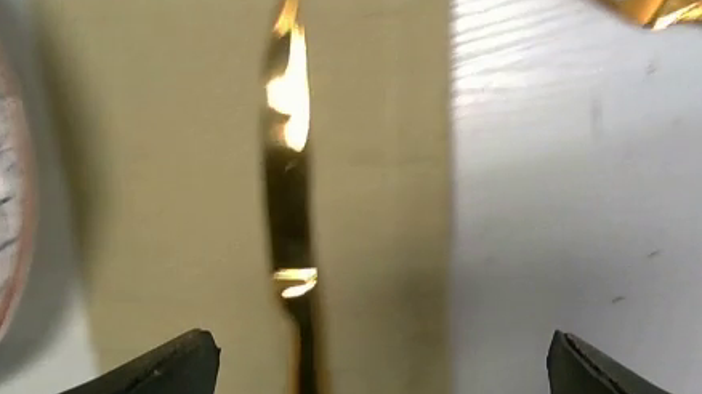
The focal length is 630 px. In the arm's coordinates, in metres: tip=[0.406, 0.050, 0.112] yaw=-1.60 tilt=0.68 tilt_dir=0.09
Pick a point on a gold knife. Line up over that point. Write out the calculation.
Gold knife: at (287, 90)
Where the gripper would land: (414, 266)
Error right in the image ~ -0.048 m
Error up in the image ~ 0.066 m
Image right, in the arm's axes = (cos(yaw), sin(yaw)) = (cos(-1.60), sin(-1.60)) = (-0.029, -1.000)
Image up, in the arm's axes = (-sin(yaw), cos(yaw)) = (1.000, -0.029)
Move = error right * image right + error up * image up = -0.048 * (-0.029, -1.000) + 0.066 * (1.000, -0.029) = (0.067, 0.046) m
Target = tip + move = (0.406, 0.050) + (0.067, 0.046) = (0.473, 0.096) m
Length of the move = sqrt(0.067**2 + 0.046**2) = 0.081 m
Already lined up (within 0.02 m)? 0.081 >= 0.02, so no
